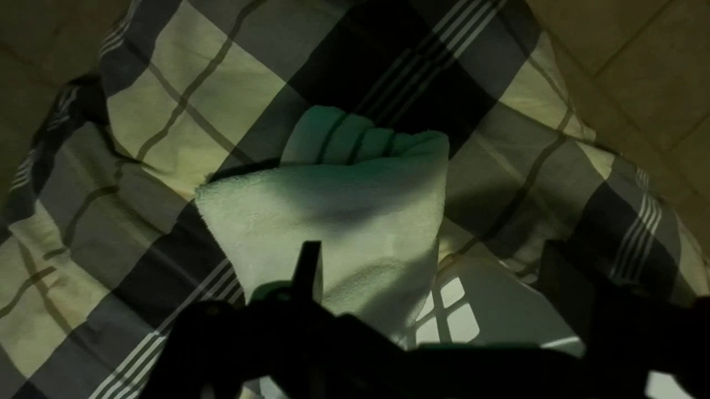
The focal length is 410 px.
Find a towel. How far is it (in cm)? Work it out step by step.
Location: (351, 193)
Edge pixels: (199, 187), (437, 241)
Apparent size = sqrt((437 - 199)**2 + (241 - 187)**2) = 244 px
Physical size ~ 20.3 cm
Distance = focal length * physical size / apparent size = 410 * 20.3 / 244 = 34.1 cm
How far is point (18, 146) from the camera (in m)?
1.094
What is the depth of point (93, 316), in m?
0.418
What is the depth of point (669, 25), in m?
1.026
